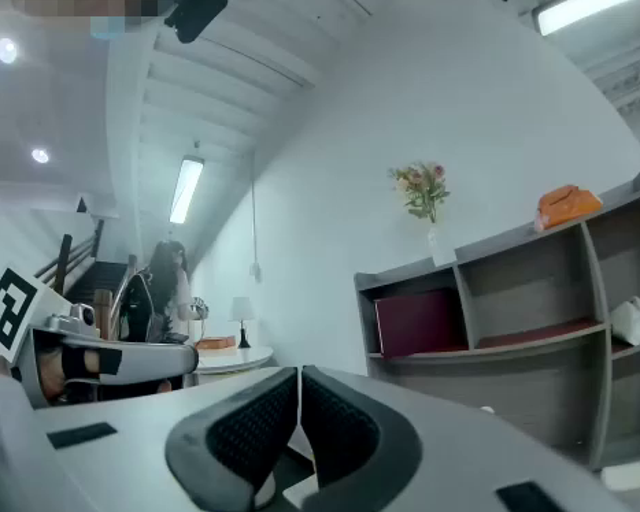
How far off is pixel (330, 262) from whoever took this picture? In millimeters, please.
1012
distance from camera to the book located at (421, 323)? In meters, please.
0.526
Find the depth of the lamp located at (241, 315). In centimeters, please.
145.3
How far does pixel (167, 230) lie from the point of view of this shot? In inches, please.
131.4
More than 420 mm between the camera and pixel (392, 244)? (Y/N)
Y
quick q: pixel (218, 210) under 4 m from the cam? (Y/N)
Y
